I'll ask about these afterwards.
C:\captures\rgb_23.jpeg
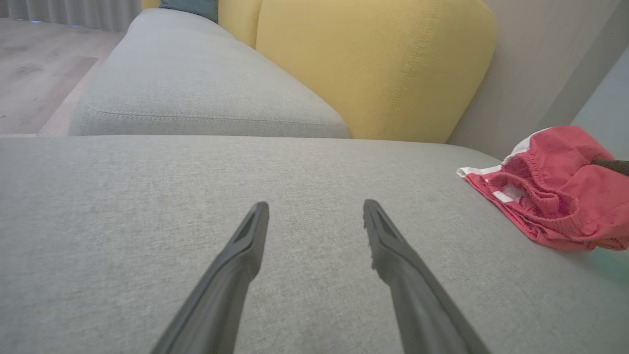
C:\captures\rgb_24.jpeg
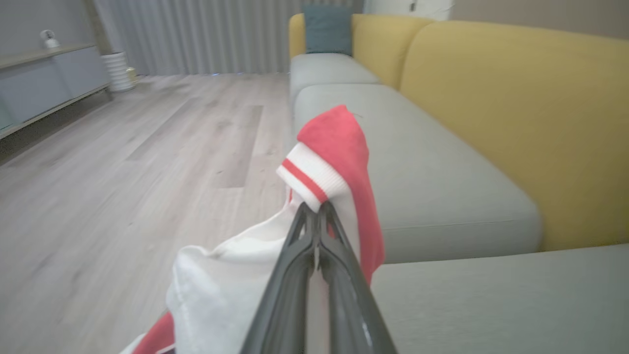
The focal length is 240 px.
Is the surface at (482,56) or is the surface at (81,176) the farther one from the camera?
Farther: the surface at (81,176)
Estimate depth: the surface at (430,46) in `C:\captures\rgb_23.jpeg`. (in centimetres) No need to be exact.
51 cm from the camera.
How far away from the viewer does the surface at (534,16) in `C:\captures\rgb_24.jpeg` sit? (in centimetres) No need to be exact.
About 89 cm.
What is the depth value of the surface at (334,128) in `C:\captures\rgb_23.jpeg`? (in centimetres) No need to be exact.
59 cm.
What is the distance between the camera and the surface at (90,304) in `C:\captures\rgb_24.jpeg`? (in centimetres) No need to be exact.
About 69 cm from the camera.
